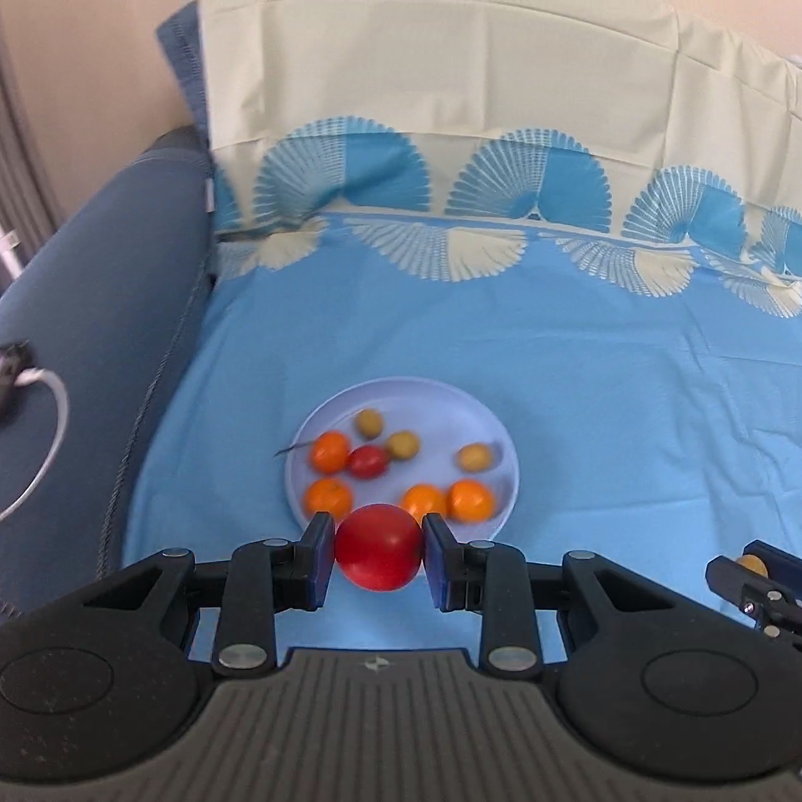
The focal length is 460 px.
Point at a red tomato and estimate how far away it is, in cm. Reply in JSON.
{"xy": [378, 544], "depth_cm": 13.1}
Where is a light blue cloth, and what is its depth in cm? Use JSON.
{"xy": [683, 427], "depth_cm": 42.3}
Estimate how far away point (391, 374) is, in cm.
47.7
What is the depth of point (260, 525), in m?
0.362
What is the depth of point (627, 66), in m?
0.462
